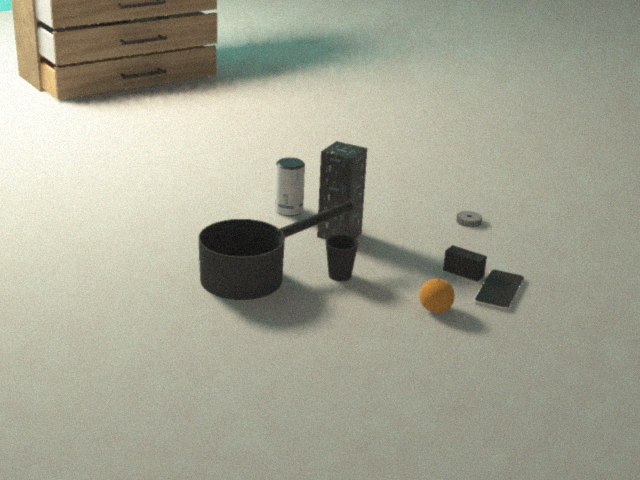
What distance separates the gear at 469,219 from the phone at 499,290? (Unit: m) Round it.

0.3

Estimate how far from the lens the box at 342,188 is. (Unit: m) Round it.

2.1

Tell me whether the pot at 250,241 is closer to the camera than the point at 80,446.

no

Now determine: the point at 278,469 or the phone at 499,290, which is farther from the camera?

phone at 499,290

